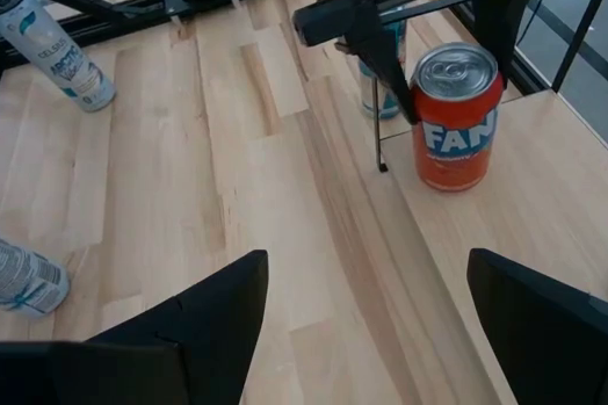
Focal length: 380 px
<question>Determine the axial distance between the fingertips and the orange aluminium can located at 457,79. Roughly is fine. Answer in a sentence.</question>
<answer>The approach depth from the fingertips to the orange aluminium can located at 457,79 is about 7in.</answer>
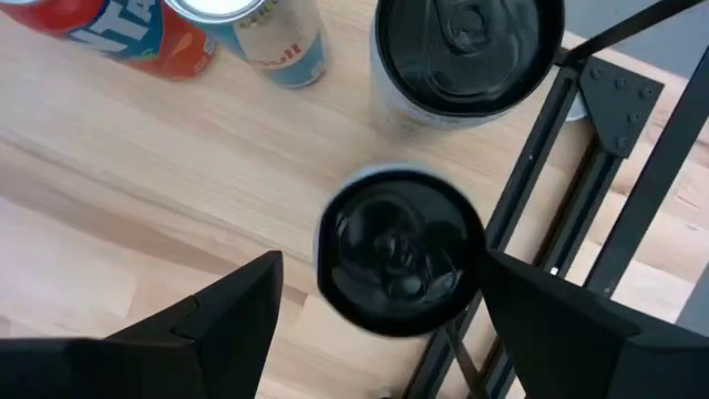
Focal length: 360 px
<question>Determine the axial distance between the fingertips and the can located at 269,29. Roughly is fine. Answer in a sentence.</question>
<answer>The approach depth from the fingertips to the can located at 269,29 is about 3in.</answer>
